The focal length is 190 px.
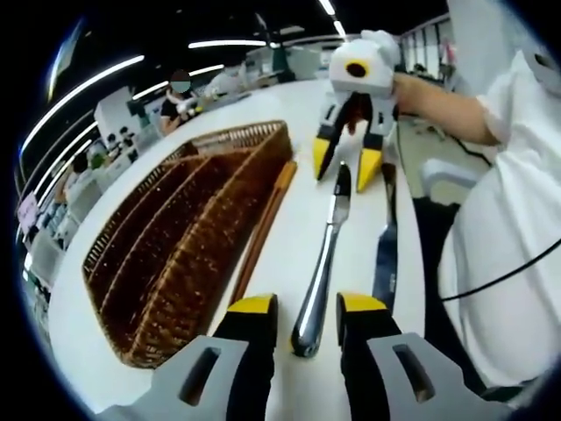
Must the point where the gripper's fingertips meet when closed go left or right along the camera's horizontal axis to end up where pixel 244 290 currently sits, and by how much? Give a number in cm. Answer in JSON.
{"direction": "left", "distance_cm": 4.0}

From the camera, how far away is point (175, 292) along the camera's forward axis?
0.101 metres

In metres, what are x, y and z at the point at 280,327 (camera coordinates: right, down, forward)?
(-0.012, 0.077, 0.112)

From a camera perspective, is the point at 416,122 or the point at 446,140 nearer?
the point at 446,140

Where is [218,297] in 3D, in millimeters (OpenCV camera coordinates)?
(-65, 67, 132)

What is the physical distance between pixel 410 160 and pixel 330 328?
181.3cm

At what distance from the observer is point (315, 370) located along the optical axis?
8.7 cm

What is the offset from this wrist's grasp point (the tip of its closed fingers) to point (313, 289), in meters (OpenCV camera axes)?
(0.014, 0.004, 0.005)

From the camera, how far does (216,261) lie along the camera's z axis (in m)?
0.143

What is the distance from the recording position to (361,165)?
7.28 inches

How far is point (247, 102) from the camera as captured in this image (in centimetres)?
86.3

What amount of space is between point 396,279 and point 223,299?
0.137 m

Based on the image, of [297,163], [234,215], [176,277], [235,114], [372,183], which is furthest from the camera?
[235,114]

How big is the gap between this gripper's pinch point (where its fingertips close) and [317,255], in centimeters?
3.6

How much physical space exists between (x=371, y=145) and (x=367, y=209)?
71 millimetres

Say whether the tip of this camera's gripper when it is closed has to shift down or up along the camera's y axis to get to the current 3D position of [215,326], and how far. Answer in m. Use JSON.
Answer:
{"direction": "down", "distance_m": 0.034}

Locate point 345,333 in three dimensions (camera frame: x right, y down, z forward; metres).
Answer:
(0.022, 0.054, 0.071)

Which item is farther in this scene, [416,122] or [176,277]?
[416,122]

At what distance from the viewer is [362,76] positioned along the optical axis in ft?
0.513

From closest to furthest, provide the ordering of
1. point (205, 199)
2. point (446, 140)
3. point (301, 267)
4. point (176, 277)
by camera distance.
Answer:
point (176, 277) → point (301, 267) → point (205, 199) → point (446, 140)

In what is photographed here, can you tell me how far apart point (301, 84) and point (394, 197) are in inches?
51.32

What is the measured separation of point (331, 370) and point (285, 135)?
0.907ft

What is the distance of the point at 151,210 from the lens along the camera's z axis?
0.212 metres

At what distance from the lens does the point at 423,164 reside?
37.4 centimetres

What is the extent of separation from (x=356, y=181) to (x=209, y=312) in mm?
196

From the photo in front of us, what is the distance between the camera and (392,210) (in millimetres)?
169
